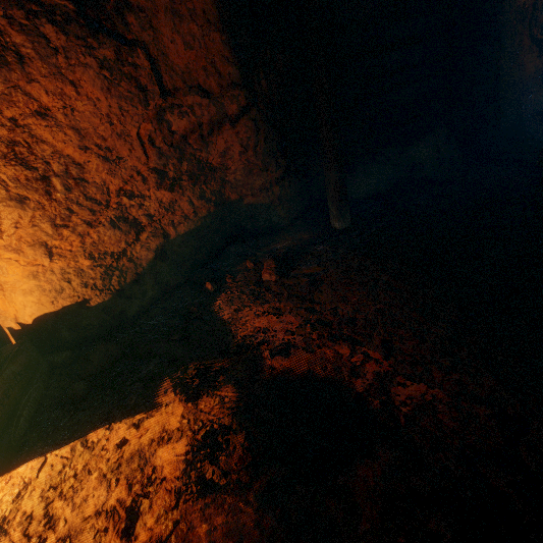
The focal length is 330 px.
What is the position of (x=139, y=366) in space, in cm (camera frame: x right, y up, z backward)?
(-129, -92, -326)

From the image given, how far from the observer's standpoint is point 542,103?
23.9 ft

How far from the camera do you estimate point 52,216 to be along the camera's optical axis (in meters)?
3.49

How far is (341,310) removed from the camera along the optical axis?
345 cm

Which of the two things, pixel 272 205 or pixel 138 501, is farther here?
pixel 272 205

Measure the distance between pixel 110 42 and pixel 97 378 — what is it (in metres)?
3.26

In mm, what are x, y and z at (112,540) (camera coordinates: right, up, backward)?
(-976, -1654, -2113)

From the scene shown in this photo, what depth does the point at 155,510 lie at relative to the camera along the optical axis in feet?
6.92

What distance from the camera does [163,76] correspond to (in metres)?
3.51

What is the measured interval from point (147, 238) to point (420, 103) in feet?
14.8

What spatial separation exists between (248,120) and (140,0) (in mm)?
1550

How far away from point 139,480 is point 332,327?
2.00 meters

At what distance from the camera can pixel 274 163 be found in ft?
15.2

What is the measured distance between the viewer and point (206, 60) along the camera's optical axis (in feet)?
11.5

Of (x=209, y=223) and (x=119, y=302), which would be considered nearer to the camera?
(x=119, y=302)

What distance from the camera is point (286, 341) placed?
10.7 ft

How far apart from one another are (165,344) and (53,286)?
135 cm

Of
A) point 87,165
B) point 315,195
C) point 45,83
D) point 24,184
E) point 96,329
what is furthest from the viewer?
point 315,195

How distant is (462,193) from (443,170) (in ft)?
2.17

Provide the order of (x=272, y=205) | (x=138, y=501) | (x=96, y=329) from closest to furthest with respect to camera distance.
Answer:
(x=138, y=501), (x=96, y=329), (x=272, y=205)

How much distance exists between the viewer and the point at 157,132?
3775mm

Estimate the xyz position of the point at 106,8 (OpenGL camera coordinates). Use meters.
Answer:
(-1.53, 2.45, -2.99)
